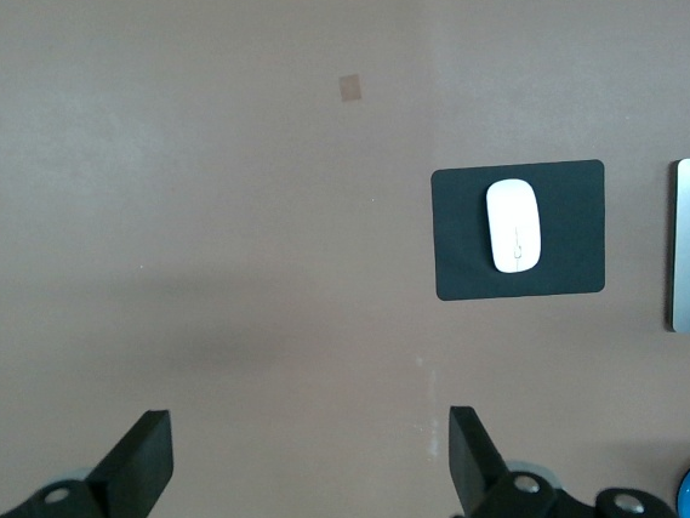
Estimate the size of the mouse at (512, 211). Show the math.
Physical size ≈ 11.5 cm
Edge pixels: (509, 178), (519, 272)
Apparent size = √((519 − 509)² + (272 − 178)²) = 95 px
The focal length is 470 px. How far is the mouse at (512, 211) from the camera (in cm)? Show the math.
Depth = focal length × physical size ÷ apparent size = 470 × 11.5 ÷ 95 = 56.9 cm
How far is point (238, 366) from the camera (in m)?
0.615
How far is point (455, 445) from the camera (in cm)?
13.8
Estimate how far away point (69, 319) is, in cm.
61.8
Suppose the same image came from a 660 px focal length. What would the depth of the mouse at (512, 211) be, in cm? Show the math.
Depth = focal length × physical size ÷ apparent size = 660 × 11.5 ÷ 95 = 79.9 cm
